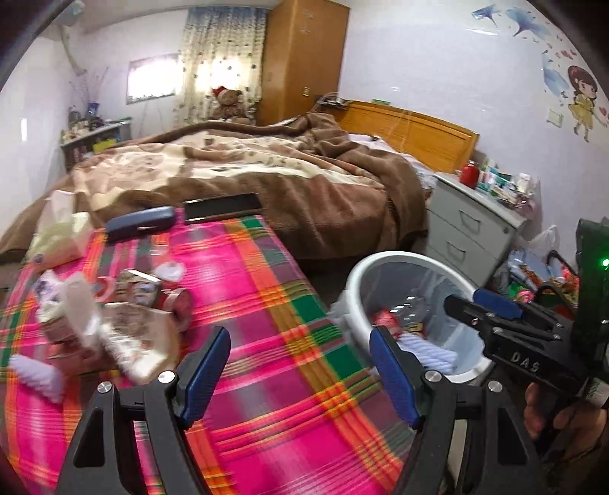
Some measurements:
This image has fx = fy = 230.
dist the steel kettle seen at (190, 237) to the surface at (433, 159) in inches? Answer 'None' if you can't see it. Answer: None
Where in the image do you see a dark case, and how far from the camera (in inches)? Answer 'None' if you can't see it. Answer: (139, 223), 12.9 in
